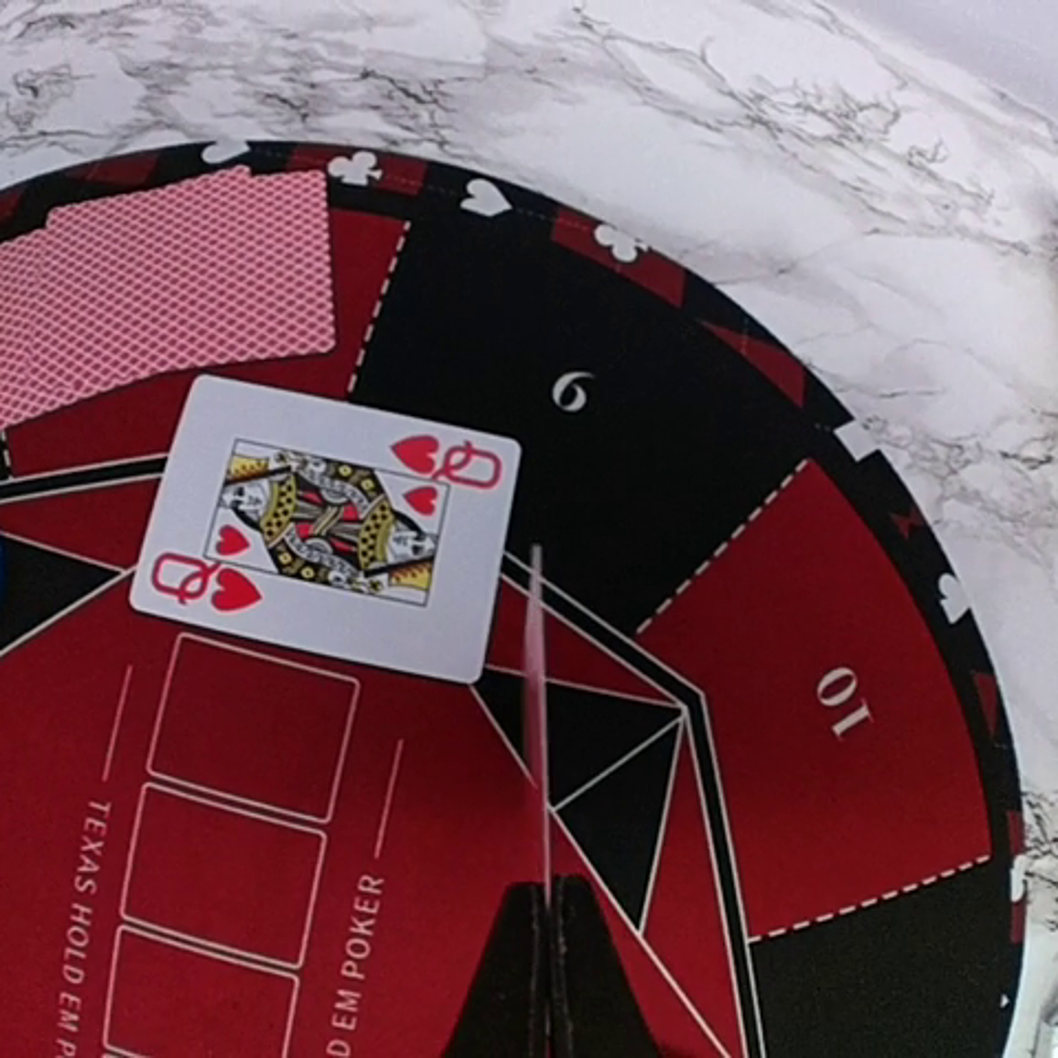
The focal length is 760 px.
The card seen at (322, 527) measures 0.06 m across.
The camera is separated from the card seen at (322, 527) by 0.18 m.
